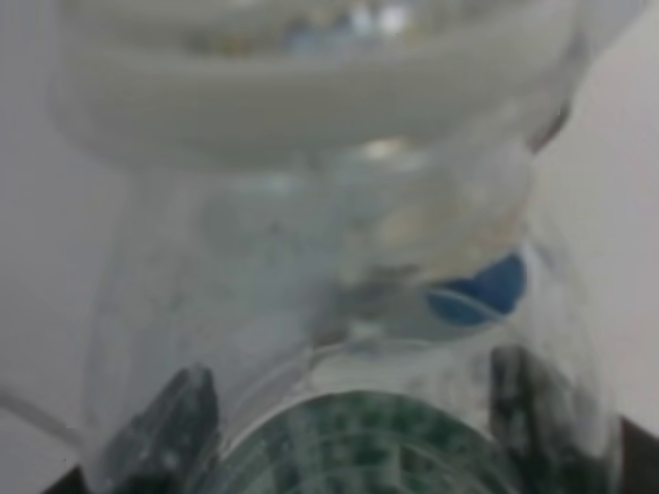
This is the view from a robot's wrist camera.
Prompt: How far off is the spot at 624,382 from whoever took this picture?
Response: About 10.7 inches

